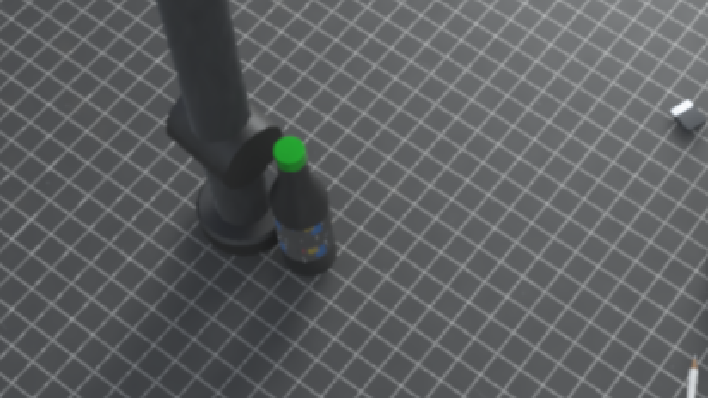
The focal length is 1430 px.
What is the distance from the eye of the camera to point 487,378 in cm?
151.2

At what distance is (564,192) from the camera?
160.8 centimetres

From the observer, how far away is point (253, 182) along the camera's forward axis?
4.936 ft

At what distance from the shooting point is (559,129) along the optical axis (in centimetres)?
164.6

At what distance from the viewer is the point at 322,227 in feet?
4.891

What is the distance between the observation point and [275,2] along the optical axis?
175.1 centimetres
